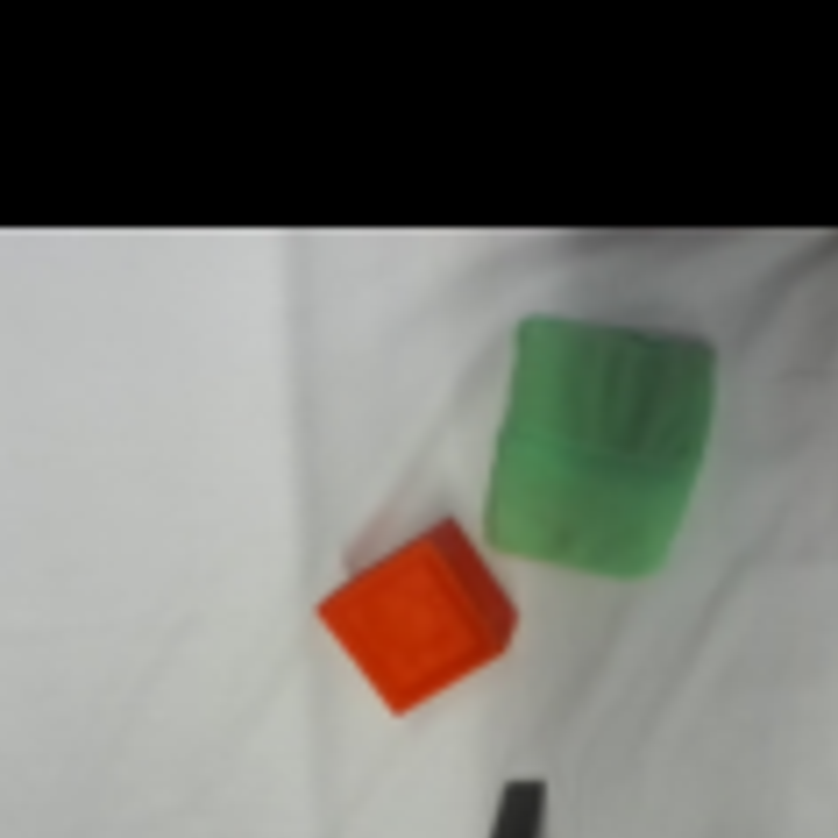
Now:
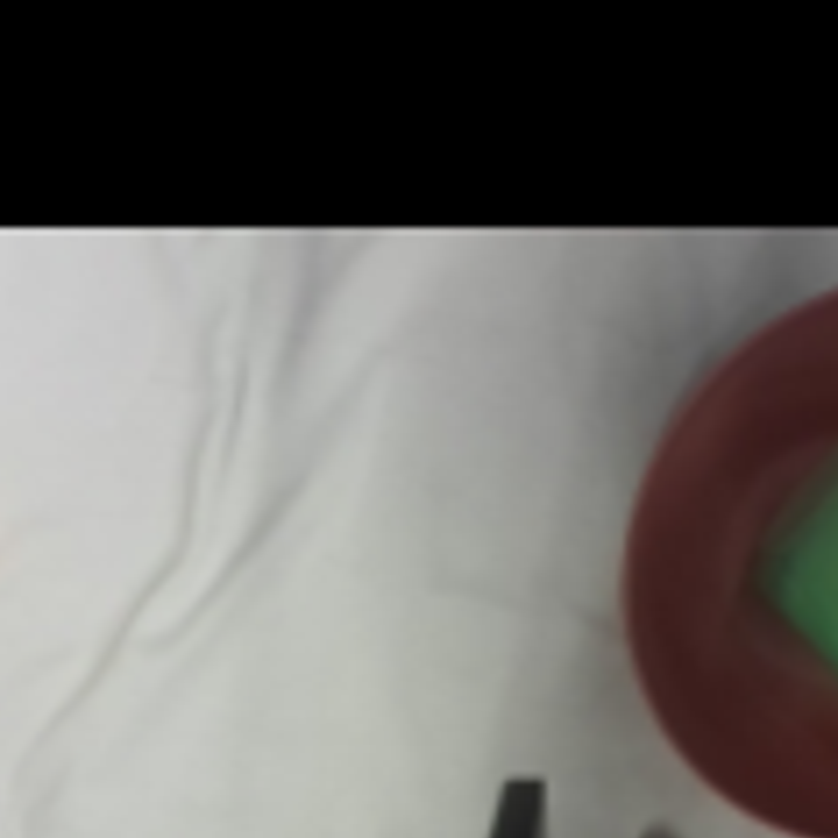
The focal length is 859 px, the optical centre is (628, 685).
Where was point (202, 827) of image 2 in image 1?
[726, 786]
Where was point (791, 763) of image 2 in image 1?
out of view
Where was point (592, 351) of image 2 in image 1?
out of view
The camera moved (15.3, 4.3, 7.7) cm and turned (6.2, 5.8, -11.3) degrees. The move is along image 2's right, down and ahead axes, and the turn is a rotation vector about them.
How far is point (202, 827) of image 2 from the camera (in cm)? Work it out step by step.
In image 1: (726, 786)
Lens distortion: small
Corrected for the turn = (726, 786) rotated by (-6.2, -5.8, 11.3) degrees = (609, 890)
Parallax in x = 609 - 202 = 407 px
Pixels from centre = 609 - 628 = -19 px
Depth = (focal length × move right - pixels from centre × move ahead) / parallax = (859 × 15.3 - (-19) × 7.7) / 407 = (13142.7 - (-146.3)) / 407 = 13289 / 407 = 32.7 cm
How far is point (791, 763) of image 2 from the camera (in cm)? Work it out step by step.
In image 1: out of view, so can't triangulate
Estimated depth ≈ 29.5 cm
